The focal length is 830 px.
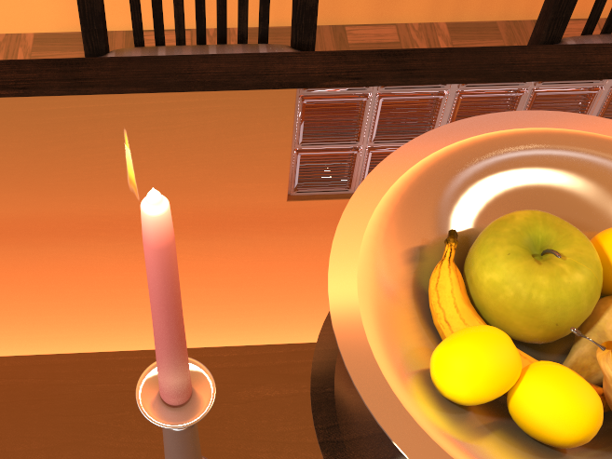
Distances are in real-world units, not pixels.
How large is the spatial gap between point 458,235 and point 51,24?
1.27 metres

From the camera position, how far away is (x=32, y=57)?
5.20 ft

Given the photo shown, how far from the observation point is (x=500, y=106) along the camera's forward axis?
0.74 metres

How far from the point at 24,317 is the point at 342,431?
24cm

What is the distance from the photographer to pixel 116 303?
59cm

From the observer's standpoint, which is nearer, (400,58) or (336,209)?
(336,209)

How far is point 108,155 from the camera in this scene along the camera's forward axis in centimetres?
68

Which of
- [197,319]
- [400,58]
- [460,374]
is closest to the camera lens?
[460,374]

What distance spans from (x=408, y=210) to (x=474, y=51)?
27 cm

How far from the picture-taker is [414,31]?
1708 millimetres

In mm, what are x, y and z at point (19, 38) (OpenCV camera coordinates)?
(-573, -382, 1616)

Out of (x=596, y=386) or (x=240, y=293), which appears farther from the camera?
(x=240, y=293)

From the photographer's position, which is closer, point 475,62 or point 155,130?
point 155,130

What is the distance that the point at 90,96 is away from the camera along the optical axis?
0.72 metres

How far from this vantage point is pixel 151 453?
52 centimetres

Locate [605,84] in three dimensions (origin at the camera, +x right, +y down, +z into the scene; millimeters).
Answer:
(271, -132, 772)

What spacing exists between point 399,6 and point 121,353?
1282mm

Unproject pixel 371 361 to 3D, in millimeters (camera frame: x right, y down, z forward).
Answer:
(39, 79, 496)

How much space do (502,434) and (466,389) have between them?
4cm

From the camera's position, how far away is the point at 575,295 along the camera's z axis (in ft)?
1.73

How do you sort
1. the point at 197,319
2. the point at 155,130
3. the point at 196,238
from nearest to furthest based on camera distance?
the point at 197,319
the point at 196,238
the point at 155,130

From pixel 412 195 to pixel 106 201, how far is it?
0.24 metres

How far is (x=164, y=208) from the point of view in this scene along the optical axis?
0.29 m
